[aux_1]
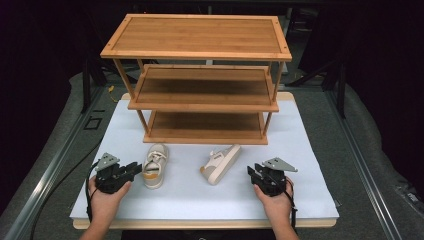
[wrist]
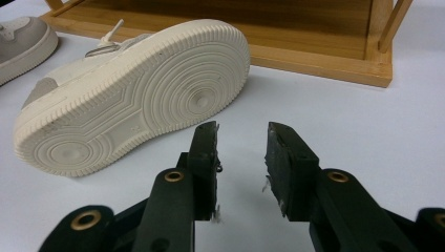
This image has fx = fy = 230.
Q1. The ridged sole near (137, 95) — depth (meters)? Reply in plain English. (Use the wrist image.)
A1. It's 0.139 metres away.

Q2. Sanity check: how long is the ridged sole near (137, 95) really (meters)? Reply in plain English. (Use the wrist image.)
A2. About 0.155 metres.

